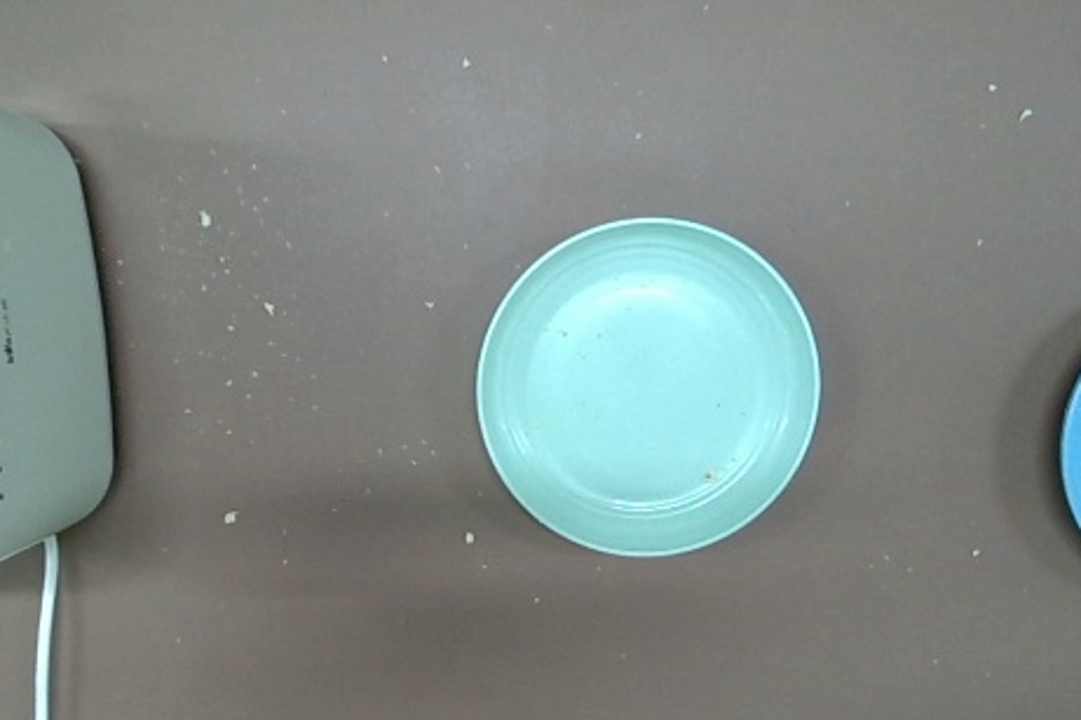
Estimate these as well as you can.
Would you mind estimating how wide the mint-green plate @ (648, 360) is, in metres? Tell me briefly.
0.199 m
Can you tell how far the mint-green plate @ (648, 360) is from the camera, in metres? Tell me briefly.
The camera is 0.541 m from the mint-green plate @ (648, 360).
